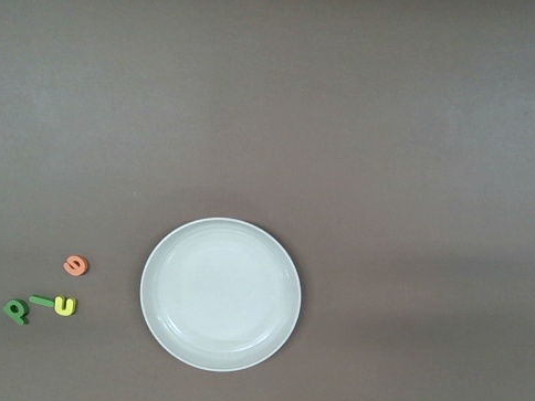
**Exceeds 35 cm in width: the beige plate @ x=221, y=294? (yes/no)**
No.

